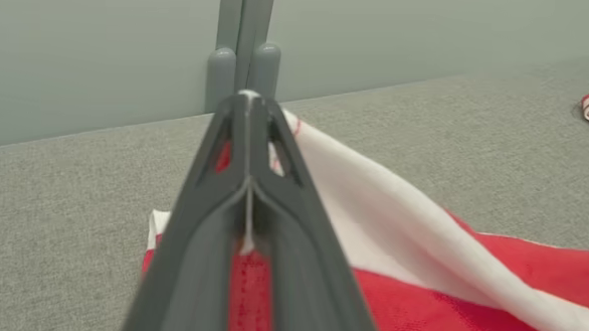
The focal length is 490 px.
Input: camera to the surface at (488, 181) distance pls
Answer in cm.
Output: Roughly 33.0 cm
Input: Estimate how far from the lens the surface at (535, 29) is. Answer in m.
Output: Roughly 0.876 m
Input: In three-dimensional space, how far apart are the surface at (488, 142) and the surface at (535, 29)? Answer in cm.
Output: Roughly 62.3 cm
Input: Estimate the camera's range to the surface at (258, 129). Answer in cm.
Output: Roughly 8.8 cm
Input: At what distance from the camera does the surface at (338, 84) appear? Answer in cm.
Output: Roughly 74.2 cm
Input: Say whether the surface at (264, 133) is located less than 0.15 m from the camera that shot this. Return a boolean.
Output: True
